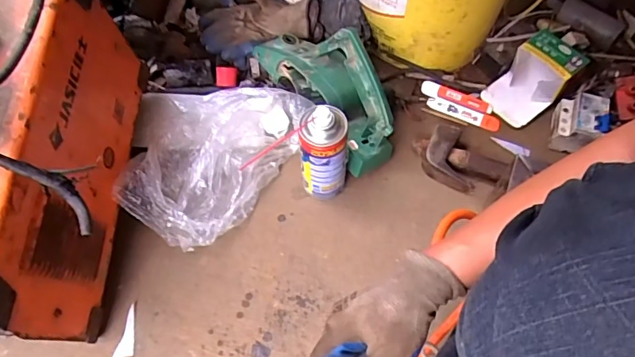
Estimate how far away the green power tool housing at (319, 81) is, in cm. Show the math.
Endpoints: (282, 35), (380, 165)
Actual span ≈ 25.3 cm
Span in the image = √((380 − 282)² + (165 − 35)²) = 163 px
Focal length ≈ 480 px
Distance = focal length × actual span / span in the image = 480 × 25.3 / 163 = 74.5 cm
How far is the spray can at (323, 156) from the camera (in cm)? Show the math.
Endpoints: (322, 104), (322, 197)
Actual span ≈ 13.0 cm
Span in the image = 197 − 104 = 93 px
Distance = focal length × actual span / span in the image = 480 × 13.0 / 93 = 67.1 cm
